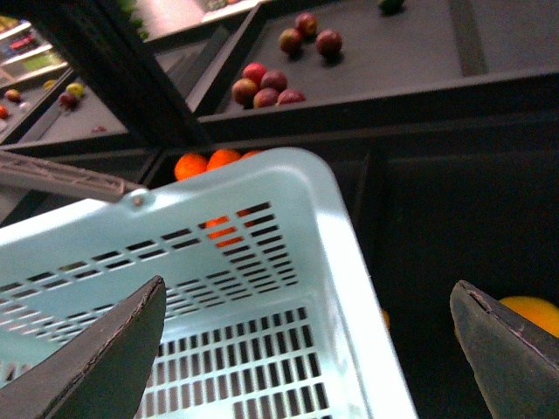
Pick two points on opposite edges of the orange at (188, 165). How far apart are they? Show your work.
Actual size ≈ 8.4 cm
Opposite edges: (173, 171), (205, 159)
Size in pixels = √((205 - 173)² + (171 - 159)²) = 34 px
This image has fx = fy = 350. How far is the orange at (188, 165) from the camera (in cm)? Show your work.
Distance from the camera = focal length × actual size / size in pixels = 350 × 8.4 / 34 = 86.5 cm
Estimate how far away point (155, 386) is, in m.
0.379
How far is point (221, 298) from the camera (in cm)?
36.9
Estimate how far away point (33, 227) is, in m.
0.244
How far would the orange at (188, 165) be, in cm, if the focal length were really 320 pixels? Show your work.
Distance from the camera = focal length × actual size / size in pixels = 320 × 8.4 / 34 = 79.1 cm
